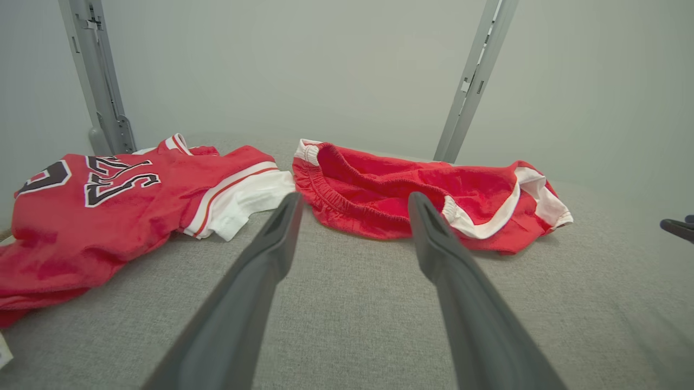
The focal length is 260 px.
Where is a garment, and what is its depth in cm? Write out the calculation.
Position in the image: (379, 184)
Edges: (297, 186), (570, 213)
Size in the image = sqrt((570 - 297)^2 + (213 - 186)^2) = 274 px
Actual size ≈ 33.8 cm
Depth = focal length * actual size / size in the image = 260 * 33.8 / 274 = 32.1 cm
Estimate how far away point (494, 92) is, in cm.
74.4
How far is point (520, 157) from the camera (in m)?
0.831
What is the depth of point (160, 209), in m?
0.231
